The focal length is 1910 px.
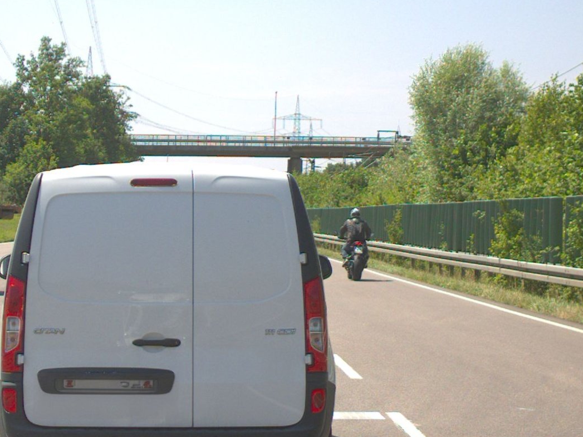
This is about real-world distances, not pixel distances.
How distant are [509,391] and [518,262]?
73.3 ft

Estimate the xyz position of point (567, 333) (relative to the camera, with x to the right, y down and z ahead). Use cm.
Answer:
(361, 149, 2513)

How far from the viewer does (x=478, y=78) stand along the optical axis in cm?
6619

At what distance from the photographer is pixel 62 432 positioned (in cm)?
927

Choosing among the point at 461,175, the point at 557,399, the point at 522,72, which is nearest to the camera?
the point at 557,399

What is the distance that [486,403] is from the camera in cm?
1562

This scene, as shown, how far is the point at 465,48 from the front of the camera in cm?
6763

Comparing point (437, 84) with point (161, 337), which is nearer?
point (161, 337)

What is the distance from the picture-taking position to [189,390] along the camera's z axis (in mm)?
9191

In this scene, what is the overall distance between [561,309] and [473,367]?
39.5 ft

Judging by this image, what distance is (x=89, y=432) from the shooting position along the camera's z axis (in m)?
9.27

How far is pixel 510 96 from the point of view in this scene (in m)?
65.3

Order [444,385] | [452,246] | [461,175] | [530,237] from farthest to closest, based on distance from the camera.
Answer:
[461,175] > [452,246] > [530,237] > [444,385]

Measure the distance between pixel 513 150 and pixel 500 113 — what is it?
2206 millimetres

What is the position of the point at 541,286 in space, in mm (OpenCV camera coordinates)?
(4702, 1276, 36173)

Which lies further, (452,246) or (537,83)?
(537,83)

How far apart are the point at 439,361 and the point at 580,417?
529 centimetres

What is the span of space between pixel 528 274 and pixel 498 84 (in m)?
27.5

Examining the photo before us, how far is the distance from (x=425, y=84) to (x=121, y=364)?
2251 inches

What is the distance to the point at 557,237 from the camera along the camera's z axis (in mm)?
36005

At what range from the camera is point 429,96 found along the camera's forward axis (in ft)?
219

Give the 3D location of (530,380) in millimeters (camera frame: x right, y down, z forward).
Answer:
(2217, 1492, 17811)

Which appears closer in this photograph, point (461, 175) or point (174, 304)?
point (174, 304)
